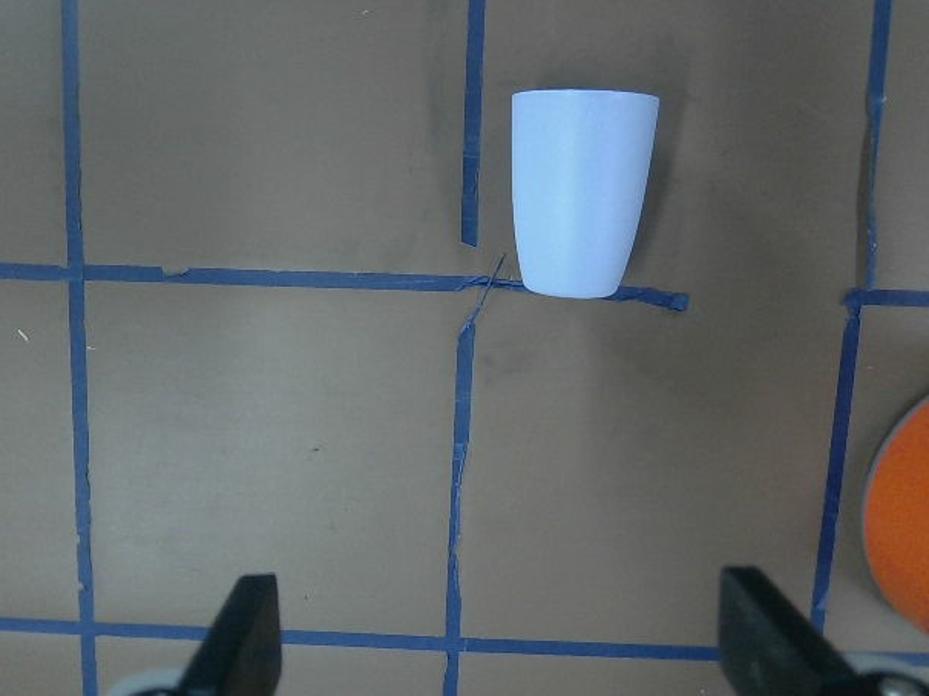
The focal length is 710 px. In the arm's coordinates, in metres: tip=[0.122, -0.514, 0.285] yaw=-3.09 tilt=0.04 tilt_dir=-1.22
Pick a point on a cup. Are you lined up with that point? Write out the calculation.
Cup: at (583, 143)
Going straight down, the gripper lands at: (470, 393)
Offset right in the picture ≈ 0.057 m
Offset up in the picture ≈ 0.138 m
Picture right, in the arm's axes = (cos(yaw), sin(yaw)) = (cos(-3.09), sin(-3.09)) = (-0.999, -0.052)
Picture up, in the arm's axes = (-sin(yaw), cos(yaw)) = (0.052, -0.999)
Move = offset right · picture right + offset up · picture up = 0.057 · (-0.999, -0.052) + 0.138 · (0.052, -0.999) = (-0.050, -0.141) m
Goal = tip + move = (0.122, -0.514) + (-0.050, -0.141) = (0.072, -0.655) m
Distance to move = √((-0.050)² + (-0.141)²) = 0.150 m
Lined up (within 0.02 m)? 0.150 ≥ 0.02, so no
